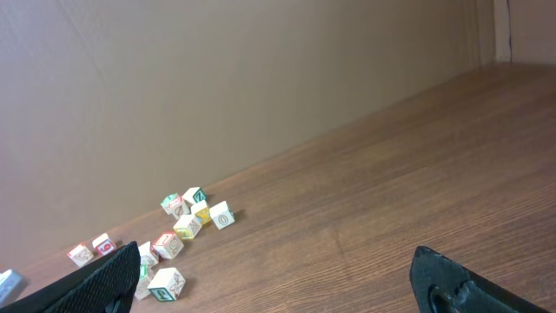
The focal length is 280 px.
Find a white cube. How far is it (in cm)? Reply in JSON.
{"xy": [167, 285], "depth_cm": 35.7}
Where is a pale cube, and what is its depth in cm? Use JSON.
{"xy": [188, 226], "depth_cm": 47.3}
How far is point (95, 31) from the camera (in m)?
0.513
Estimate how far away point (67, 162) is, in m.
0.599
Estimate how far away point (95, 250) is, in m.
0.575
